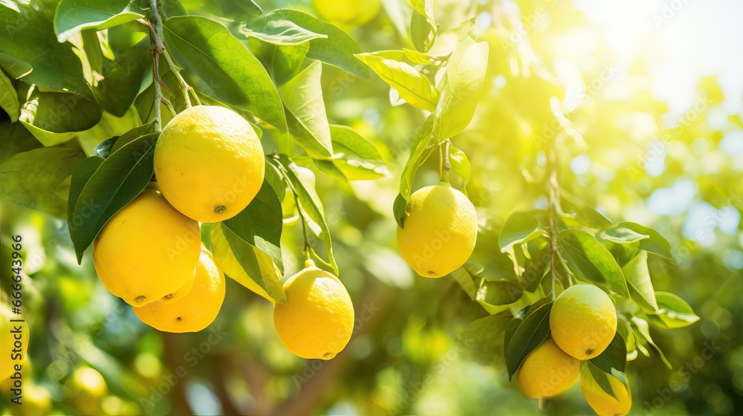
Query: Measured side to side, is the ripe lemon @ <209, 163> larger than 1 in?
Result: yes
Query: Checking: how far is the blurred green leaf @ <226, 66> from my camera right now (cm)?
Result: 57.8 cm
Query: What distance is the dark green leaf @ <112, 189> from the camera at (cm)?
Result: 53.3 cm
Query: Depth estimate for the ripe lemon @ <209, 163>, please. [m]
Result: 0.517 m
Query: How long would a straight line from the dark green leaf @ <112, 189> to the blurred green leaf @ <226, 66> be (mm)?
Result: 114 mm
